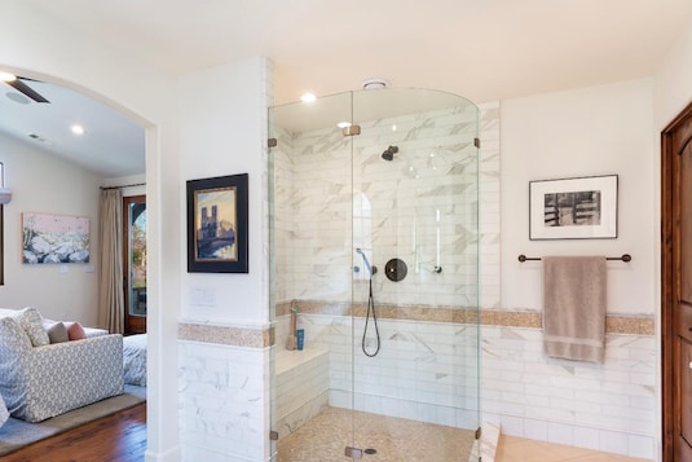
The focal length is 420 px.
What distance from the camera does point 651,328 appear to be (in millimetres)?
2763

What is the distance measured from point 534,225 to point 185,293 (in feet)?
7.96

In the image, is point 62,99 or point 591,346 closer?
point 591,346

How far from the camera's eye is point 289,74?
2700 millimetres

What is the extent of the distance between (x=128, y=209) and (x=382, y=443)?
5.36 m

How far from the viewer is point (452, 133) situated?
9.42 feet

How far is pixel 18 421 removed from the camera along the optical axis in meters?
3.16

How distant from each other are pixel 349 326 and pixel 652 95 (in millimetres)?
2470

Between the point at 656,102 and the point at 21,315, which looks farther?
the point at 21,315

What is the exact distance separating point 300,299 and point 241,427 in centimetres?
95

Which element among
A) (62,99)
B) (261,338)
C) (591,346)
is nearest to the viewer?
(261,338)

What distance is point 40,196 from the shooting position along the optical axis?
568cm

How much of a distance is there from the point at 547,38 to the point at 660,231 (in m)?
1.38

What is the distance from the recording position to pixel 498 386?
3140mm

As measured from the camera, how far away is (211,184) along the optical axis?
8.41ft

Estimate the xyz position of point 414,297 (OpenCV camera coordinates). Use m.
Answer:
(0.49, 0.48, 3.05)

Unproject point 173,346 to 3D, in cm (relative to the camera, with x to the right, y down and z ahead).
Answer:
(-108, 72, 259)

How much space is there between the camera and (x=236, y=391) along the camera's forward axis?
2433mm

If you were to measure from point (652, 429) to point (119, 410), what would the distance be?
13.0 feet

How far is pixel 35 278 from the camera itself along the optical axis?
5525 mm

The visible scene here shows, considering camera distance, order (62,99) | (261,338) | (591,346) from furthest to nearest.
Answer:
(62,99)
(591,346)
(261,338)

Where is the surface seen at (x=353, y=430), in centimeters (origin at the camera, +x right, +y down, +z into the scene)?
(5, 131, 273)
